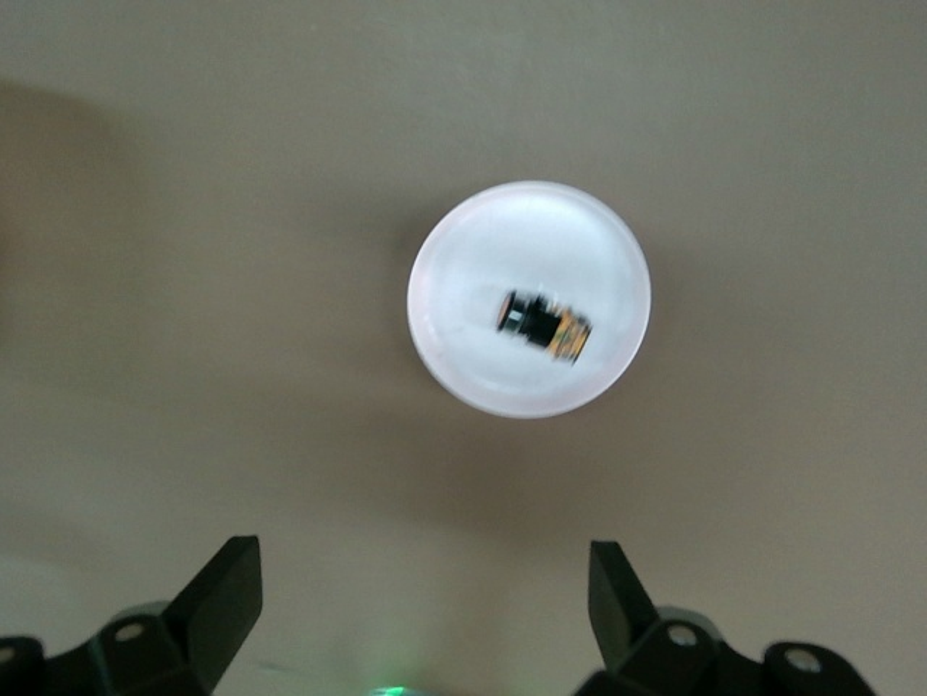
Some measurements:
To pick up the white plate, how wide is it across, in metres? Tell me briefly.
0.185 metres or so.
